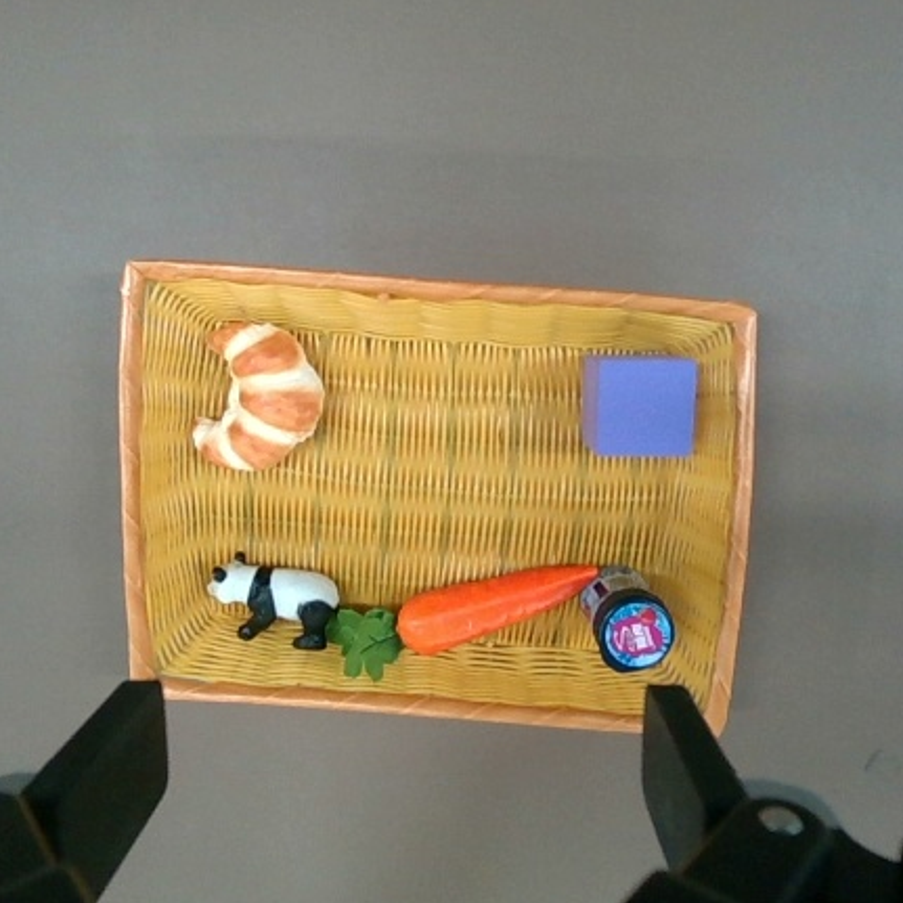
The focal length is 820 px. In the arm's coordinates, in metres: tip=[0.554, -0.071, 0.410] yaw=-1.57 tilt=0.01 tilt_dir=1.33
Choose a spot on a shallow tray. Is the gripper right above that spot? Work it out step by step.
Shallow tray: pixel (430, 292)
Going straight down, the gripper lands at: (444, 463)
Gap right in the image ≈ -0.005 m
Gap up in the image ≈ 0.115 m
Image right, in the arm's axes = (cos(yaw), sin(yaw)) = (cos(-1.57), sin(-1.57)) = (0.001, -1.000)
Image up, in the arm's axes = (-sin(yaw), cos(yaw)) = (1.000, 0.001)
Move = gap right · image right + gap up · image up = -0.005 · (0.001, -1.000) + 0.115 · (1.000, 0.001) = (0.115, 0.005) m
Target = tip + move = (0.554, -0.071) + (0.115, 0.005) = (0.669, -0.066) m
Distance to move = √(0.115² + 0.005²) = 0.115 m
Lined up (within 0.02 m)? 0.115 ≥ 0.02, so no
